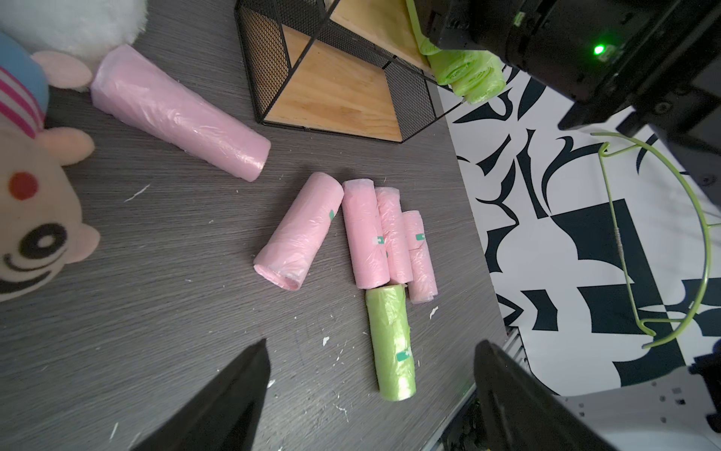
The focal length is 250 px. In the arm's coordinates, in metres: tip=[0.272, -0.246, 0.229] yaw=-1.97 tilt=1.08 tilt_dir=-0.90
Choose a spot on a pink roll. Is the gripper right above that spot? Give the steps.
Pink roll: pixel (133, 91)
Where the gripper would land: (217, 345)
Error right in the image ~ -0.115 m
Error up in the image ~ 0.179 m
Image right, in the arm's axes = (cos(yaw), sin(yaw)) = (cos(-1.97), sin(-1.97)) = (-0.389, -0.921)
Image up, in the arm's axes = (-sin(yaw), cos(yaw)) = (0.921, -0.389)
Move = error right * image right + error up * image up = -0.115 * (-0.389, -0.921) + 0.179 * (0.921, -0.389) = (0.210, 0.036) m
Goal = tip + move = (0.272, -0.246) + (0.210, 0.036) = (0.482, -0.210) m
Length of the move = sqrt(0.210**2 + 0.036**2) = 0.213 m
Lined up (within 0.02 m)? 0.213 >= 0.02, so no
